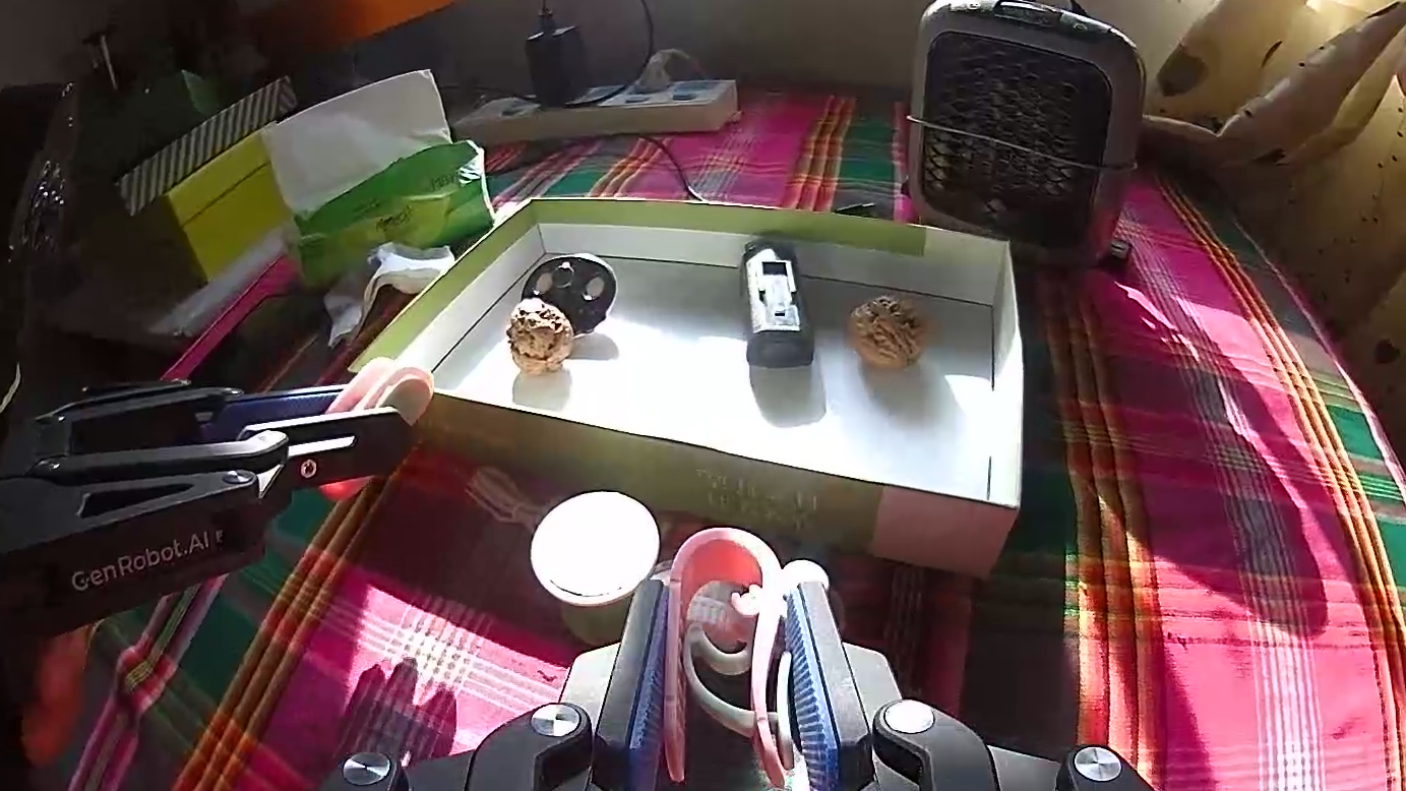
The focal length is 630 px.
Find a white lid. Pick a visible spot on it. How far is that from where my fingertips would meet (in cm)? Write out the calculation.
Where the fingertips would meet: pixel (726, 615), depth ≈ 12.9 cm
White lid: pixel (594, 547), depth ≈ 15.9 cm
Forward = object depth - fingertip depth = 15.9 - 12.9 = 3.0 cm
Right of the fingertips ≈ -3.4 cm
Down from the fingertips ≈ -0.9 cm
Straight-line distance = sqrt(forward^2 + right^2 + down^2) = sqrt(3.0^2 + (-3.4)^2 + (-0.9)^2) = 4.6 cm
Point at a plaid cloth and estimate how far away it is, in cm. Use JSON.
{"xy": [1215, 593], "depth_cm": 15.7}
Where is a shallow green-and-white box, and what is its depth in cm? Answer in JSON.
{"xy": [678, 441], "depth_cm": 17.3}
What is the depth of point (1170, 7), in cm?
36.6
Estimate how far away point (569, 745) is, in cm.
7.4
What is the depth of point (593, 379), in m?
0.25
